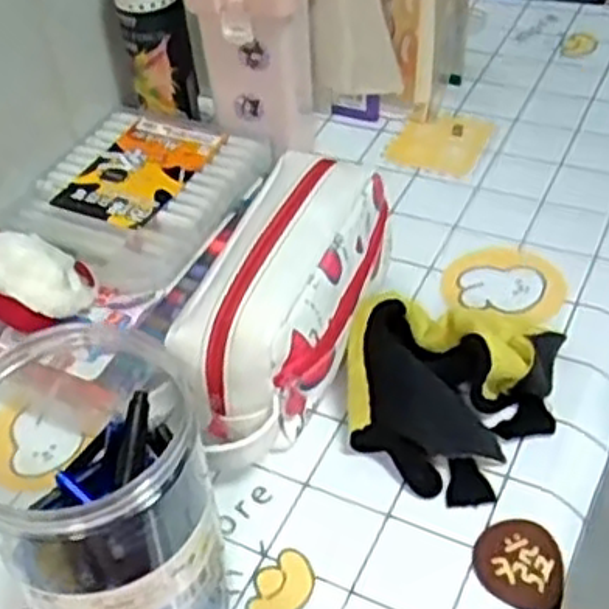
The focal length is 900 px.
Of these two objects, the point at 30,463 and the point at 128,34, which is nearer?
the point at 30,463

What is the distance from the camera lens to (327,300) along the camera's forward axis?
19.98 inches

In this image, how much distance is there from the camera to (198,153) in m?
0.660

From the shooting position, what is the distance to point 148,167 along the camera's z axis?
2.141 feet

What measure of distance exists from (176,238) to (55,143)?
140 millimetres

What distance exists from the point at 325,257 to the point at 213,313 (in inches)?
3.04

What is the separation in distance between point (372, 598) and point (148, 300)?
240 mm

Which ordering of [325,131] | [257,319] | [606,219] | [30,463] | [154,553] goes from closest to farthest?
1. [154,553]
2. [257,319]
3. [30,463]
4. [606,219]
5. [325,131]

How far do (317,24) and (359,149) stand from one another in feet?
0.352

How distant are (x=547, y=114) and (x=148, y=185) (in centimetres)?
34.6

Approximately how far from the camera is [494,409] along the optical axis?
524 millimetres

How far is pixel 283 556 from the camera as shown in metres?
0.474

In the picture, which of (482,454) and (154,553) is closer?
(154,553)

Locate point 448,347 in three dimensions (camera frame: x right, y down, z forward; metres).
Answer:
(0.086, 0.026, 0.548)

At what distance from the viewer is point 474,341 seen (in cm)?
51.4

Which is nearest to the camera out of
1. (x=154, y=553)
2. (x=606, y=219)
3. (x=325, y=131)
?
(x=154, y=553)

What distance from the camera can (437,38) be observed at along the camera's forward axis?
0.747 meters

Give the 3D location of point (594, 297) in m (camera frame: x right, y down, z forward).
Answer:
(0.189, -0.005, 0.602)

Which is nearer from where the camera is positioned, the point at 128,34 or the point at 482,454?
the point at 482,454

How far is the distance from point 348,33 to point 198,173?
17.7 cm

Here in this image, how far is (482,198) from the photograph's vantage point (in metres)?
0.683

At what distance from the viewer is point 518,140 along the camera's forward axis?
2.425ft

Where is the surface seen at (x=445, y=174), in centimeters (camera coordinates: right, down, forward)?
(11.0, -10.2, 71.5)
